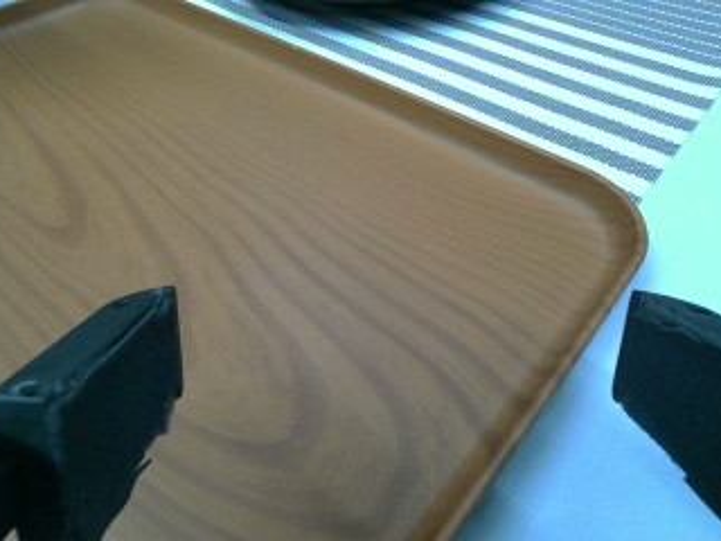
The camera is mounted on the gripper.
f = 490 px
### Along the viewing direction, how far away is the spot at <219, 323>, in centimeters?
15.8 centimeters

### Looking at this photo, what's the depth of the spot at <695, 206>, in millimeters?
195 millimeters

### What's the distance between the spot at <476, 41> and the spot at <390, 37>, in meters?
0.050 meters

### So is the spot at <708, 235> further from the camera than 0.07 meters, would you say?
yes

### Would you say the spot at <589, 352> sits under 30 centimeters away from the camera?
yes

